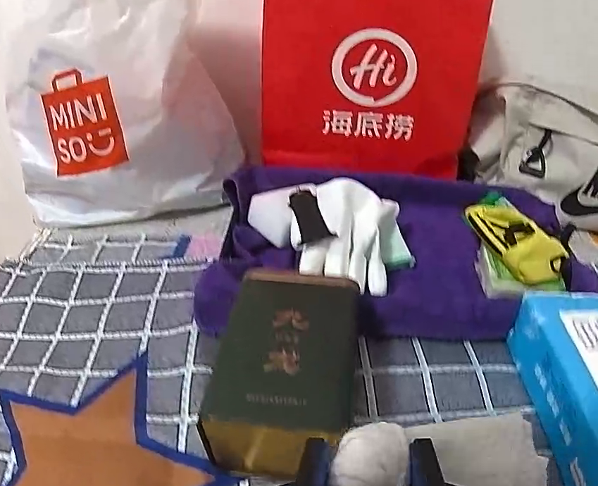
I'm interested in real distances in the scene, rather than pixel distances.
Pixel [129, 423] and pixel [455, 179] sit about 0.430 metres from each other.
Pixel [129, 423] has a depth from the camera of 0.256 metres.
Between pixel [54, 370] and pixel [158, 333], the distance is 0.092 metres.
The distance between the lens and pixel [455, 179] is 0.494 metres.
